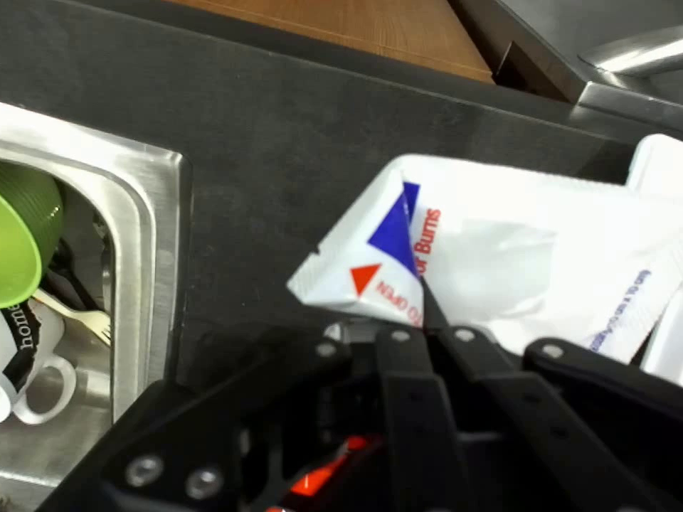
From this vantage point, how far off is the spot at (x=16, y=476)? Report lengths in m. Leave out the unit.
0.506

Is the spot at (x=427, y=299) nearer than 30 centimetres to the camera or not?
Yes.

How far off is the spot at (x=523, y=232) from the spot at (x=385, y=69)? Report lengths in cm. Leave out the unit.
12.5

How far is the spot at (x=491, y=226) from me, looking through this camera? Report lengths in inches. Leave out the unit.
6.2

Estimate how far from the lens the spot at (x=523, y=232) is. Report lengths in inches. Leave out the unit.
6.2

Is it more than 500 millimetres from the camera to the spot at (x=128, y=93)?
No.

